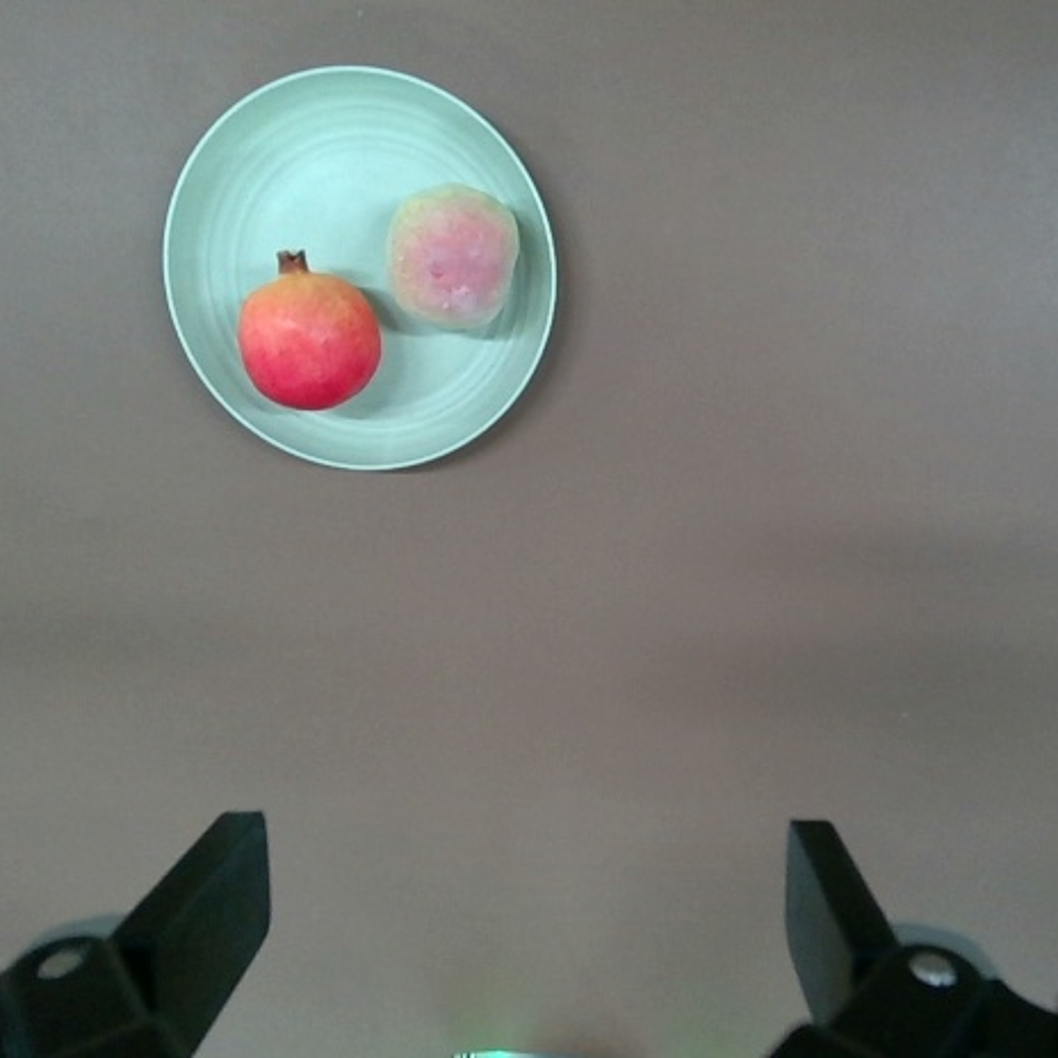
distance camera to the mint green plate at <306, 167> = 51.5 cm
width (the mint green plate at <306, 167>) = 22.6 cm
